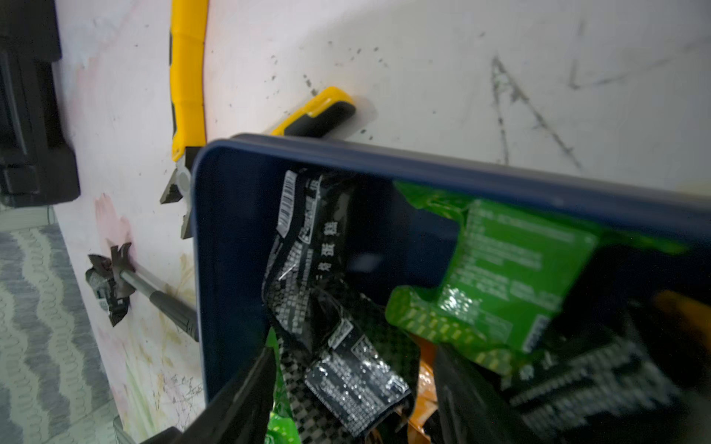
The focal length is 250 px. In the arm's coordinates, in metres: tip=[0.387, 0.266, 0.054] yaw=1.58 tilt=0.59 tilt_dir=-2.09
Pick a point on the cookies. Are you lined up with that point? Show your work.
Cookies: at (511, 268)
Where the gripper would land: (353, 360)
Error right in the image ≈ 0.047 m
Error up in the image ≈ 0.040 m
Image right, in the arm's axes = (cos(yaw), sin(yaw)) = (cos(1.58), sin(1.58)) = (-0.009, 1.000)
Image up, in the arm's axes = (-sin(yaw), cos(yaw)) = (-1.000, -0.009)
Move = error right · image right + error up · image up = 0.047 · (-0.009, 1.000) + 0.040 · (-1.000, -0.009) = (-0.040, 0.047) m
Goal = tip + move = (0.387, 0.266) + (-0.040, 0.047) = (0.347, 0.313) m
Distance to move = √((-0.040)² + 0.047²) = 0.062 m
Lined up (within 0.02 m)? 0.062 ≥ 0.02, so no
